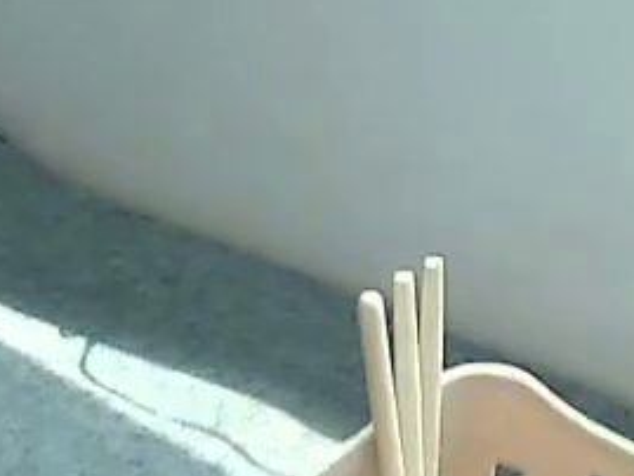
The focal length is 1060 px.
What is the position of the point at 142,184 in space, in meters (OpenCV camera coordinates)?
(-0.099, -0.030, 0.639)

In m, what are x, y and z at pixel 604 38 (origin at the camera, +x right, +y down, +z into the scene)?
(0.113, -0.079, 0.416)

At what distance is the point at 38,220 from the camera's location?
626 millimetres

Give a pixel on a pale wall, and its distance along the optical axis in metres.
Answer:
(625, 41), 0.411 metres

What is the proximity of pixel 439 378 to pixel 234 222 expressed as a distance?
376mm

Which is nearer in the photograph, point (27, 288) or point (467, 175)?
point (467, 175)

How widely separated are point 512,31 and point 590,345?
0.487 ft

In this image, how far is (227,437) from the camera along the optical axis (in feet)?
1.519

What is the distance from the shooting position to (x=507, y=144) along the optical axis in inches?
18.37

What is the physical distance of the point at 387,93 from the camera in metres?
0.497

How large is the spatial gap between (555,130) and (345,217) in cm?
13.6

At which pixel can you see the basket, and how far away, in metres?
(531,467), 0.252 metres

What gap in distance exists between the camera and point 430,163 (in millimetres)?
499

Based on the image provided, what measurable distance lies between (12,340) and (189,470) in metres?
0.130

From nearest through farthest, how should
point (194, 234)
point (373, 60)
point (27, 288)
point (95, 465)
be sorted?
point (95, 465) → point (373, 60) → point (27, 288) → point (194, 234)

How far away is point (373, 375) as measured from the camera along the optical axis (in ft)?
0.737

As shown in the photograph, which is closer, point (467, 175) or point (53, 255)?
point (467, 175)

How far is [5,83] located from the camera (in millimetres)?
676

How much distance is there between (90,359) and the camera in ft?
1.682
